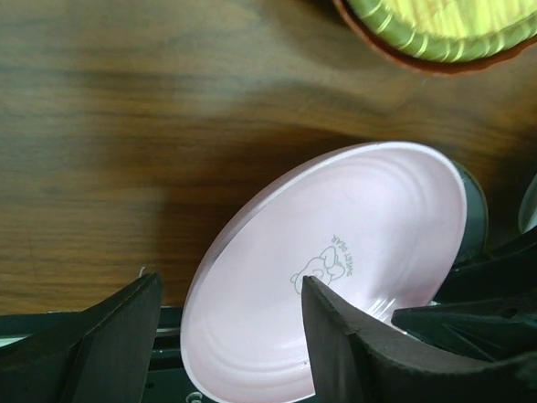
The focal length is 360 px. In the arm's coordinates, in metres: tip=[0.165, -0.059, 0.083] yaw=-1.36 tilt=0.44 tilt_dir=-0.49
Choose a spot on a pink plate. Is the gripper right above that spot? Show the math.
Pink plate: at (367, 218)
Where the gripper would land: (198, 204)
Error right in the image ≈ 0.109 m
Error up in the image ≈ -0.018 m
Image right, in the arm's axes = (cos(yaw), sin(yaw)) = (cos(-1.36), sin(-1.36)) = (0.209, -0.978)
Image up, in the arm's axes = (-sin(yaw), cos(yaw)) = (0.978, 0.209)
Move = error right * image right + error up * image up = 0.109 * (0.209, -0.978) + (-0.018) * (0.978, 0.209) = (0.005, -0.110) m
New position = tip + move = (0.165, -0.059) + (0.005, -0.110) = (0.170, -0.169) m
Distance to move = sqrt(0.005^2 + (-0.110)^2) = 0.110 m
Lined up (within 0.02 m)? 0.110 >= 0.02, so no
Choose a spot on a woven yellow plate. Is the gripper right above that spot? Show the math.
Woven yellow plate: at (440, 31)
Where the gripper would land: (198, 204)
Error right in the image ≈ 0.105 m
Error up in the image ≈ 0.092 m
Image right, in the arm's axes = (cos(yaw), sin(yaw)) = (cos(-1.36), sin(-1.36)) = (0.209, -0.978)
Image up, in the arm's axes = (-sin(yaw), cos(yaw)) = (0.978, 0.209)
Move = error right * image right + error up * image up = 0.105 * (0.209, -0.978) + 0.092 * (0.978, 0.209) = (0.112, -0.083) m
New position = tip + move = (0.165, -0.059) + (0.112, -0.083) = (0.277, -0.142) m
Distance to move = sqrt(0.112^2 + (-0.083)^2) = 0.139 m
Lined up (within 0.02 m)? 0.139 >= 0.02, so no
